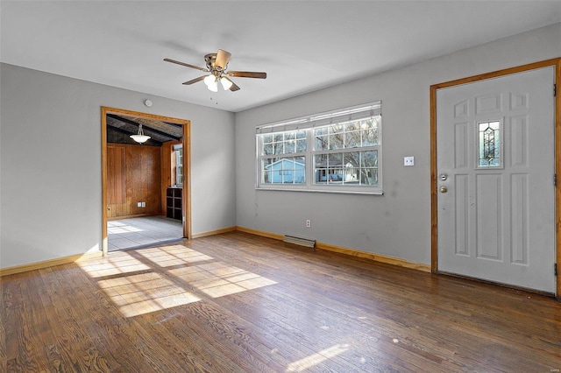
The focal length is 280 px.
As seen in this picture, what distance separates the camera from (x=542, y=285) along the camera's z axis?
103 inches

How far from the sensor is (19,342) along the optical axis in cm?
194

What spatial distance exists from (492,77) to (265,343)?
3269 millimetres

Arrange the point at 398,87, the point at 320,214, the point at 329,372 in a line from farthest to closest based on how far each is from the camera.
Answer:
the point at 320,214
the point at 398,87
the point at 329,372

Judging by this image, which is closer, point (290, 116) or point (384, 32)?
point (384, 32)

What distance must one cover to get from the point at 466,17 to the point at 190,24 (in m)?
2.41

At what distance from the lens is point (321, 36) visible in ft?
8.98

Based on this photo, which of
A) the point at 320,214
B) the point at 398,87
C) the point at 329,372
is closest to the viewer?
the point at 329,372

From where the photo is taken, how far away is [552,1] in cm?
223

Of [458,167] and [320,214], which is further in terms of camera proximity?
[320,214]

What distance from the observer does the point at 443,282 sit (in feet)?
9.81

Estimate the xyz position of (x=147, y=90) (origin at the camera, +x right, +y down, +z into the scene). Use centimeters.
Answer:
(-207, -150, 441)

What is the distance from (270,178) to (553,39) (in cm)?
407

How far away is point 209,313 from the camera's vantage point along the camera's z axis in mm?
2324

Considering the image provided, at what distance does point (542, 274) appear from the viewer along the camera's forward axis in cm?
262

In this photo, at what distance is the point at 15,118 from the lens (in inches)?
133

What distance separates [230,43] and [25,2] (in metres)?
1.61

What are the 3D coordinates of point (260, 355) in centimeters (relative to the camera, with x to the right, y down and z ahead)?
(-12, 106, 178)

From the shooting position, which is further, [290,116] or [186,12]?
[290,116]

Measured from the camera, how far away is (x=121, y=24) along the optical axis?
8.29 feet

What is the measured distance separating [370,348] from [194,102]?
4.70 meters

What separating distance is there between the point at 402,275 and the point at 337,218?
49.6 inches

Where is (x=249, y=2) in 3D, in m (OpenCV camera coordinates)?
(-0.24, -1.44, 2.21)
